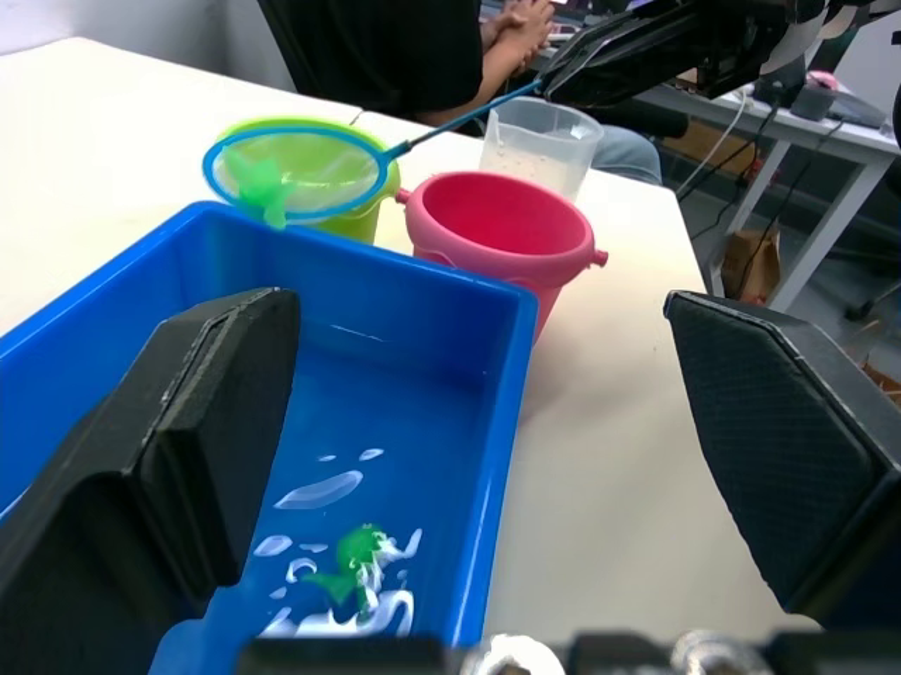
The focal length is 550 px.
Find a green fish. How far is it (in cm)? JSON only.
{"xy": [355, 551], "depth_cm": 19.7}
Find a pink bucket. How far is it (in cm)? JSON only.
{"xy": [496, 225], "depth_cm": 33.1}
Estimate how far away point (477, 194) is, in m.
0.324
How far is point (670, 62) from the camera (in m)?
0.233
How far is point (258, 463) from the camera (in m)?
0.075
